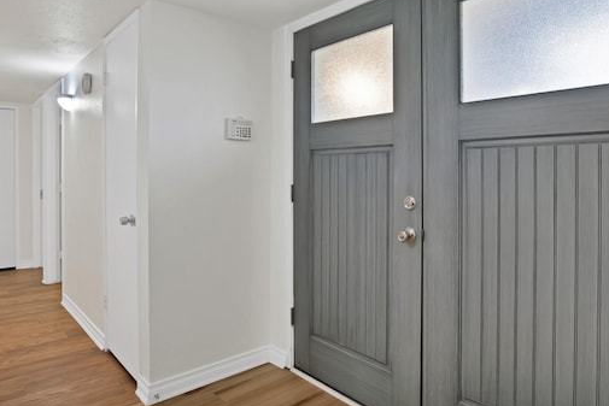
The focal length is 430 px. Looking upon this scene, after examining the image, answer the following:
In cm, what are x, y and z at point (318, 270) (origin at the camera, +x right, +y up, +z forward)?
(9, -40, 258)

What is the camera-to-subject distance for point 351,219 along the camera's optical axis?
7.70ft

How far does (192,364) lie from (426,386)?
135 cm

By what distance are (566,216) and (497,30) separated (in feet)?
2.57

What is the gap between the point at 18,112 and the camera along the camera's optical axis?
568 cm

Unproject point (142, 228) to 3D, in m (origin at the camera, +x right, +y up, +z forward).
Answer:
(-0.90, -0.14, 2.43)

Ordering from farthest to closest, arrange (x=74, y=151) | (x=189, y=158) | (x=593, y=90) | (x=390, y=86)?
1. (x=74, y=151)
2. (x=189, y=158)
3. (x=390, y=86)
4. (x=593, y=90)

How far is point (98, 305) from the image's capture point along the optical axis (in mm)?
3281

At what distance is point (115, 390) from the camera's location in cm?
256

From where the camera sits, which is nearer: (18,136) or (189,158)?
(189,158)

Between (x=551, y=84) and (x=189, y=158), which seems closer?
(x=551, y=84)

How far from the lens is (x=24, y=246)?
5847 mm

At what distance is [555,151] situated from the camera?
1523mm

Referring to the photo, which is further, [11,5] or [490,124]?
[11,5]

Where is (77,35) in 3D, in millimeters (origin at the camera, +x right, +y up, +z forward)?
(-1520, 1128, 2891)

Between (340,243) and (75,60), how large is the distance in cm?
276

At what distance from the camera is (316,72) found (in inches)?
99.3

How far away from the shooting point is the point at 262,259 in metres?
2.88

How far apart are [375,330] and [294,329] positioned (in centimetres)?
69

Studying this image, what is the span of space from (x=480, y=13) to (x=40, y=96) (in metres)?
5.25

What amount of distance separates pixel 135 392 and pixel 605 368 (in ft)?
7.62

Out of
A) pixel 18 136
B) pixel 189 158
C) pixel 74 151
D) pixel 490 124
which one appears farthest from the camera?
pixel 18 136

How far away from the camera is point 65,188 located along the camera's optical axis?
4.02 m
